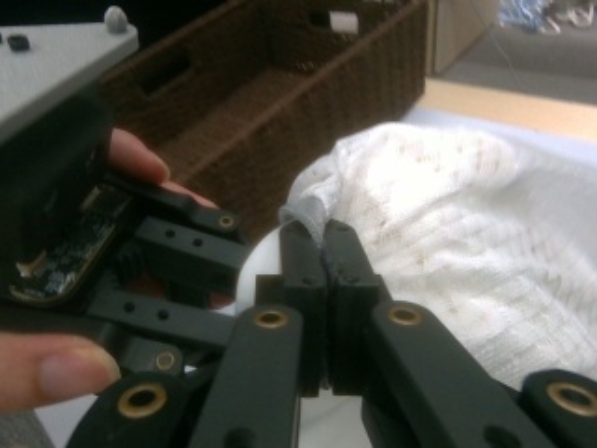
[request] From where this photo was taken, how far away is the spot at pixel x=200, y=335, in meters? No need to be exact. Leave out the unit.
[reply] 0.09
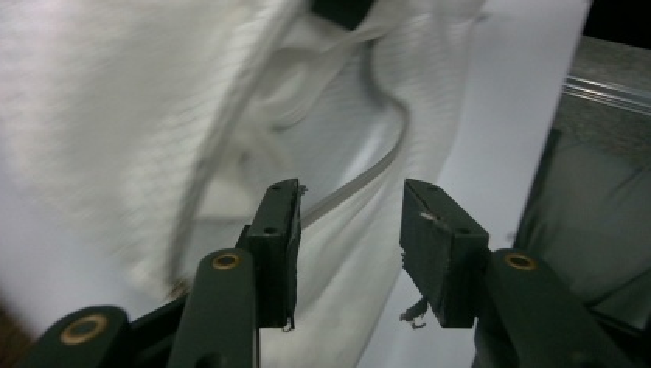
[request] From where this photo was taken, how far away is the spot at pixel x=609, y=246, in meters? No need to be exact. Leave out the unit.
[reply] 0.24
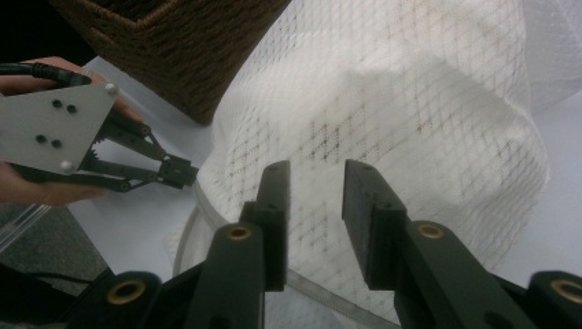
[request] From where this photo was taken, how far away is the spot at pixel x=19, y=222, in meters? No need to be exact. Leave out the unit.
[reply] 1.22
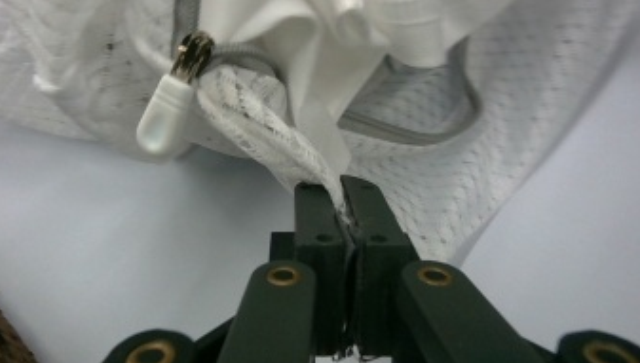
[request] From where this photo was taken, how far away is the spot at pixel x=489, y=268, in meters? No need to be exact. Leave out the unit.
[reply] 0.16
